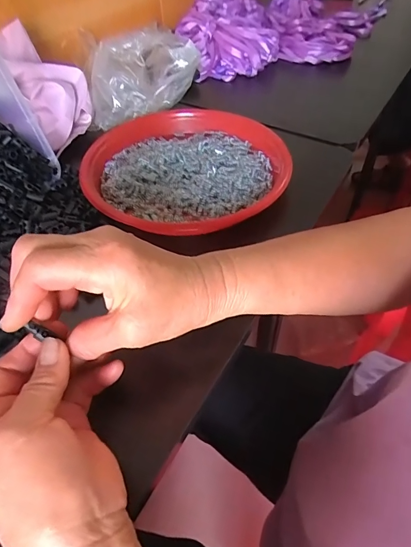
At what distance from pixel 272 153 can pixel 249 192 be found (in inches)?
3.33

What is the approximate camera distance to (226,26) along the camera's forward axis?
649 millimetres

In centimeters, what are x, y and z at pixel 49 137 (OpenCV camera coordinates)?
(-20.1, -17.7, 48.3)

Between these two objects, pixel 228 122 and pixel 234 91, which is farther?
pixel 234 91

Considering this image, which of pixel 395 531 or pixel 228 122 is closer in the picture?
pixel 395 531

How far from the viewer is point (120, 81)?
1.554ft

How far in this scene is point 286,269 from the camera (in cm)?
27.6

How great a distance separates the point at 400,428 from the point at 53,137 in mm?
489

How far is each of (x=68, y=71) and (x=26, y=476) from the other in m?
0.493

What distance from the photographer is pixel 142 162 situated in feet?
1.459

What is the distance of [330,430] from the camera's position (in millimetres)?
372

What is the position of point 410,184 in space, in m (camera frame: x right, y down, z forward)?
(0.783, -0.341, 1.420)

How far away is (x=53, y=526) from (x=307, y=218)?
0.521 m

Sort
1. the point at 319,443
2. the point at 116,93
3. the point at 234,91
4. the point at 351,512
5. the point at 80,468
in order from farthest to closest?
the point at 234,91, the point at 116,93, the point at 319,443, the point at 351,512, the point at 80,468

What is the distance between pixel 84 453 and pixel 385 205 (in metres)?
1.759

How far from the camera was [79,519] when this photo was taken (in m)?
0.180

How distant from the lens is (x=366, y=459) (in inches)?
10.22

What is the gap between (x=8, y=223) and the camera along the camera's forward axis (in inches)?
14.95

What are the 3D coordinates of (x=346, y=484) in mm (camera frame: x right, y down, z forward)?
(101, 151, 270)

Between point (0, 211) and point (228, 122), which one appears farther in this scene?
point (228, 122)

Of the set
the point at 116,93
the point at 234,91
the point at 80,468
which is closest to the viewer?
the point at 80,468

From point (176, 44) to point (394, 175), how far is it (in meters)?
1.274

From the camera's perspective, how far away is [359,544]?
0.222 m
